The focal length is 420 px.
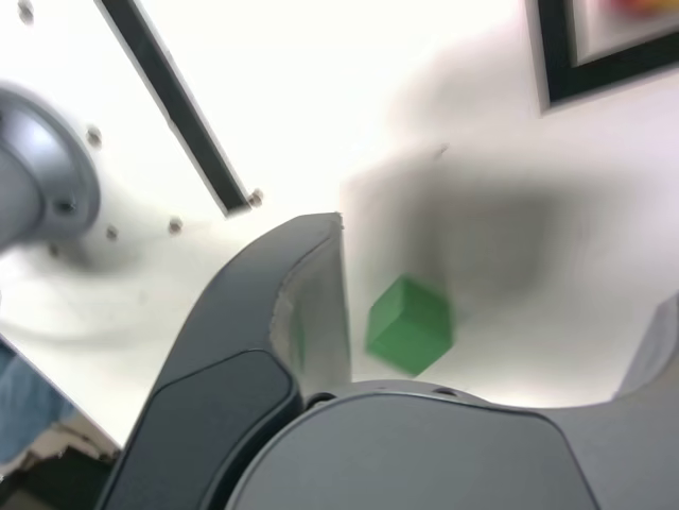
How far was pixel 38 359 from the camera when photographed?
1.284ft

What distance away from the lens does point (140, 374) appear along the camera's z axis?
378mm

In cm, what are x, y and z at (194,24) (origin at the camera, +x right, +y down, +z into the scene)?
(-7.0, -11.4, 20.4)

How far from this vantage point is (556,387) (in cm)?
30.5

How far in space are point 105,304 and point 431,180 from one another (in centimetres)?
27.2

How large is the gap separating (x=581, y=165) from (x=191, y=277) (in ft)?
0.840

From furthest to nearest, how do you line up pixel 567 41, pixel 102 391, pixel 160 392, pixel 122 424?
pixel 122 424
pixel 102 391
pixel 567 41
pixel 160 392

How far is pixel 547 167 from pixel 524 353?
0.457 ft

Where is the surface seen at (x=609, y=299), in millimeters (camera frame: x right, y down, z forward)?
(170, 27, 255)

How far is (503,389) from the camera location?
0.315m

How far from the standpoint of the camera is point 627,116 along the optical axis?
0.646 feet

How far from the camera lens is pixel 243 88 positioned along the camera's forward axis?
0.218 m

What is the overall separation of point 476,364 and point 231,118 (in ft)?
0.779

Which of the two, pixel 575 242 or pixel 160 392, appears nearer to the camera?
pixel 160 392

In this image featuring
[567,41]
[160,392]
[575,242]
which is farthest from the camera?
[575,242]

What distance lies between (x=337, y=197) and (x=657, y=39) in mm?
165

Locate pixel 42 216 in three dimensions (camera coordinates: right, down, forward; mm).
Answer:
(-185, -25, 258)

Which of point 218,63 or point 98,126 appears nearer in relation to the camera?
point 218,63

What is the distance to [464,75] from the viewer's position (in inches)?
7.79

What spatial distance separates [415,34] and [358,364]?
9.12 inches

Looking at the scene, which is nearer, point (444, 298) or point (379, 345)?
point (379, 345)

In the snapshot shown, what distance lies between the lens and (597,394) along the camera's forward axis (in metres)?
0.303

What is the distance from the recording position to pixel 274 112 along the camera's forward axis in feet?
0.729
